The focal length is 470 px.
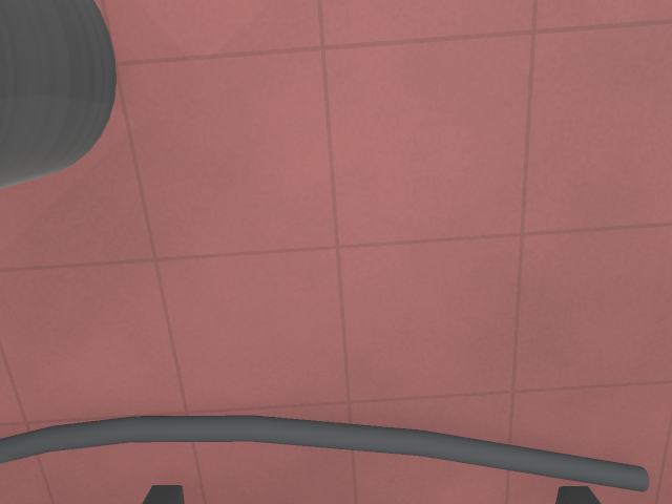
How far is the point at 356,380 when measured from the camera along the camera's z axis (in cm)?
10.5

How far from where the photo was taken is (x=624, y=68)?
0.085m

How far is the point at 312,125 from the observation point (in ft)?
0.288

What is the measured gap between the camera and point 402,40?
83mm

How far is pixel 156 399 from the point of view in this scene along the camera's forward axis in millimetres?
107

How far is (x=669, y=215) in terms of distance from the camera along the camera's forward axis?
3.69 inches

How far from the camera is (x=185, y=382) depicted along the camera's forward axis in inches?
4.14

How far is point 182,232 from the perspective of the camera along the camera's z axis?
94 millimetres

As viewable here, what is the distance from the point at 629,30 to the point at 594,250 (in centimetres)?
4.1

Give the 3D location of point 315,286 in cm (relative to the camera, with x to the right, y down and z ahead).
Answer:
(-0.4, 0.7, 9.8)

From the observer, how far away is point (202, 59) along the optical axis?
84 mm

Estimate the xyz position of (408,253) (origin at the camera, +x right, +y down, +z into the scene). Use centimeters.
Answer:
(1.5, 0.0, 9.6)

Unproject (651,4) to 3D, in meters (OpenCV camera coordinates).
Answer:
(0.055, -0.043, 0.082)
